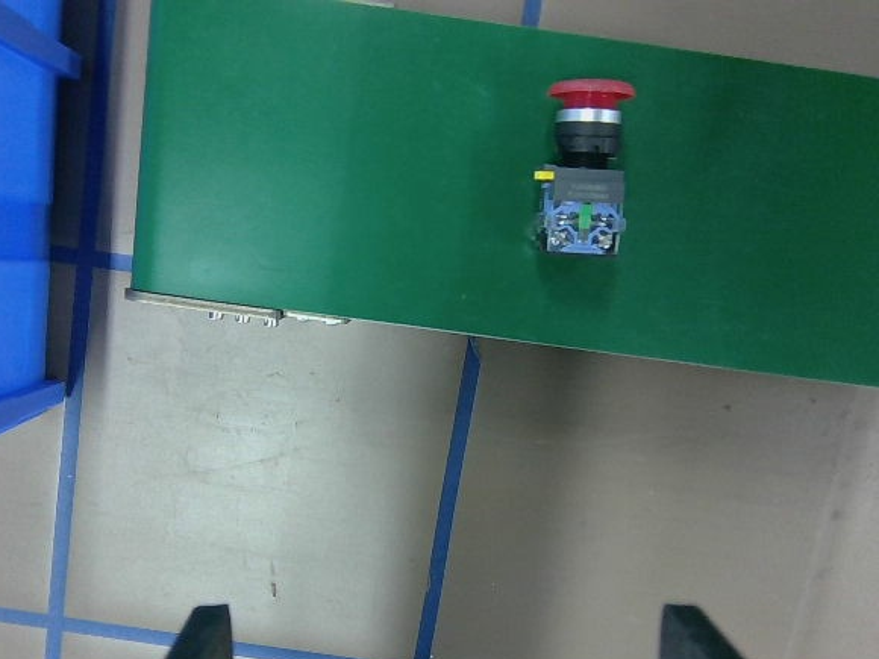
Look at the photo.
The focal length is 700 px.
Aiming the end effector at the red-capped button requires, in the camera image, a move up.
Measured along the approach axis, the fingertips are short of the red-capped button by 18.3 cm.
The side-to-side move that centers the gripper on the red-capped button is 7.0 cm right.
